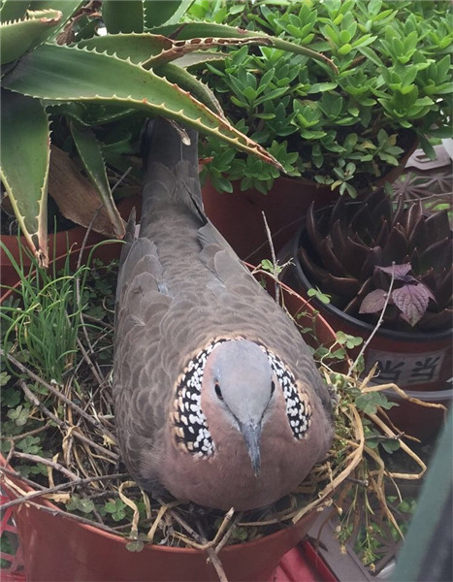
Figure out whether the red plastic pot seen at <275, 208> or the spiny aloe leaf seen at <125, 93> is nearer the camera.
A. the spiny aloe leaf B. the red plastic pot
A. the spiny aloe leaf

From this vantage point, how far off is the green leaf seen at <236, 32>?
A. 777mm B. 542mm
A. 777mm

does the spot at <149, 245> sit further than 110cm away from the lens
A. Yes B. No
B. No

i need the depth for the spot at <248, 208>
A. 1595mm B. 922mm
B. 922mm

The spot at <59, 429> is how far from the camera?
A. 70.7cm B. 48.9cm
A. 70.7cm

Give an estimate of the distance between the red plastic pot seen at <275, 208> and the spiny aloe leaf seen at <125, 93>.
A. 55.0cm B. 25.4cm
B. 25.4cm

